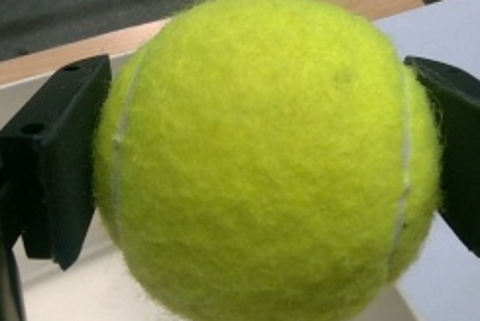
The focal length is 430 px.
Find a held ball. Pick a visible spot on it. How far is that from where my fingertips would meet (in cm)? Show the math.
Where the fingertips would meet: pixel (246, 103), depth ≈ 10.8 cm
Held ball: pixel (264, 160), depth ≈ 7.1 cm
Forward = object depth - fingertip depth = 7.1 - 10.8 = -3.7 cm
Right of the fingertips ≈ 0.1 cm
Down from the fingertips ≈ 1.1 cm
Total distance = √(forward² + right² + down²) = √((-3.7)² + 0.1² + 1.1²) = 3.9 cm
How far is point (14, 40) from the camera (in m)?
1.341
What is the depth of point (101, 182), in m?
0.088
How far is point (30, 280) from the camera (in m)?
0.262
